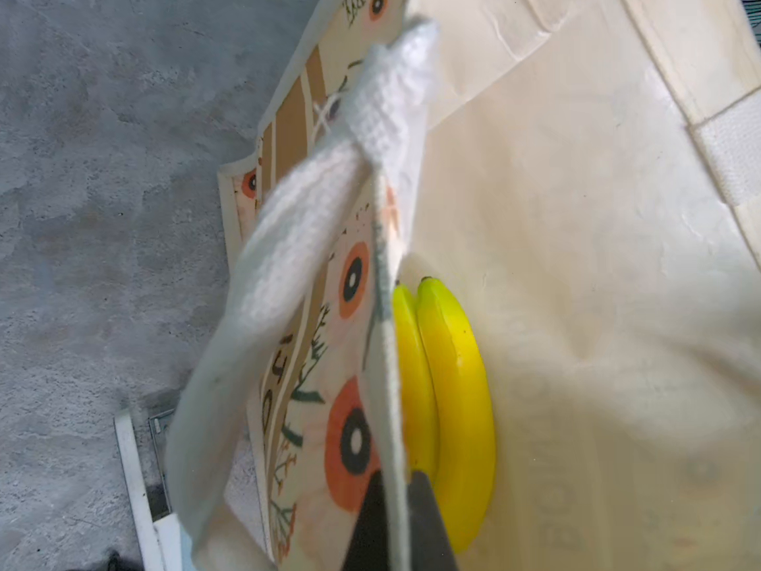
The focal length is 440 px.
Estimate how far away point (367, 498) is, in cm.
8.1
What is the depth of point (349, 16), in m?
0.13
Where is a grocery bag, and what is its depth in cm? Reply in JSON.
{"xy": [531, 130], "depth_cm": 22.5}
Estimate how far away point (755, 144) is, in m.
0.17
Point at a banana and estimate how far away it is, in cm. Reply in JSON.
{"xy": [461, 388], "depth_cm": 29.8}
